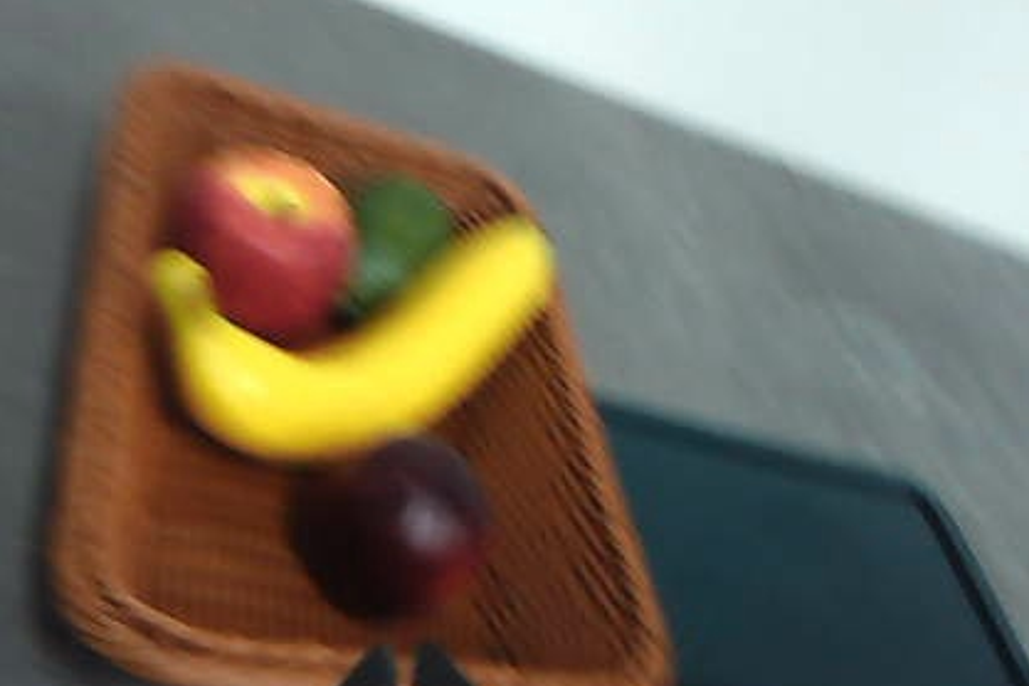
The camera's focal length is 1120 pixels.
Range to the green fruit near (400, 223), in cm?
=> The camera is 46.0 centimeters from the green fruit near (400, 223).
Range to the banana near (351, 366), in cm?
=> The camera is 40.5 centimeters from the banana near (351, 366).
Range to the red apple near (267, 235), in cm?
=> The camera is 39.6 centimeters from the red apple near (267, 235).
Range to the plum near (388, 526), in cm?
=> The camera is 35.4 centimeters from the plum near (388, 526).
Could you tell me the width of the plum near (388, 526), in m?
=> Just about 0.068 meters.
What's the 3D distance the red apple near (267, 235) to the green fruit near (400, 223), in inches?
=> They're about 3.2 inches apart.
